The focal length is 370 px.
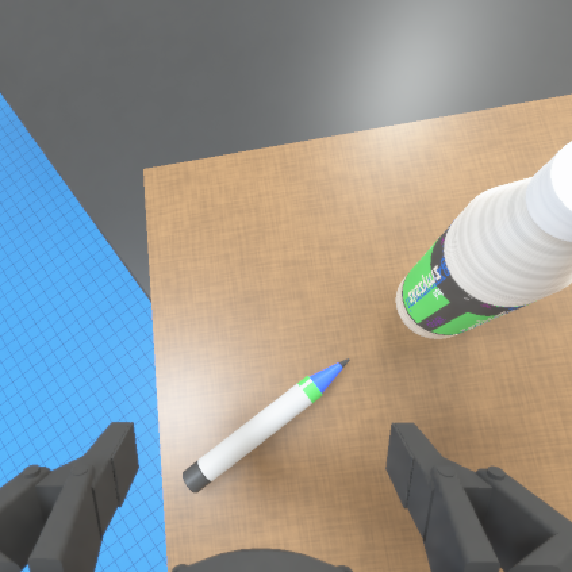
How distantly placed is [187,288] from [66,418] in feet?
3.54

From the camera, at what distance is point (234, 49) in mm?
329

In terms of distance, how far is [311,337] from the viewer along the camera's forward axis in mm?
251

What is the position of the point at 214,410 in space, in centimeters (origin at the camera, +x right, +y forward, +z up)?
(-4.8, 23.7, -8.5)

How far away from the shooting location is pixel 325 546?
0.21 m

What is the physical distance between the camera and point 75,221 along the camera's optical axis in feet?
4.17

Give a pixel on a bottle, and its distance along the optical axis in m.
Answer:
[521,240], 0.142 m

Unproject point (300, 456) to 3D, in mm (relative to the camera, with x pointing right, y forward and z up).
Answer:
(9, 227, -110)

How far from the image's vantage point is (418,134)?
11.72 inches

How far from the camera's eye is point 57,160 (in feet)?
0.99

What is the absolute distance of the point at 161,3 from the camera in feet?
1.14

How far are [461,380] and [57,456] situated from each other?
47.69 inches

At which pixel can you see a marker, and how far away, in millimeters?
[258, 427], 218 millimeters

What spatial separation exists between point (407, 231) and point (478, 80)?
135 millimetres

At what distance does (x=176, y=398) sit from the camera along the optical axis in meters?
0.24

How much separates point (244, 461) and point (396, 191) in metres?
0.22
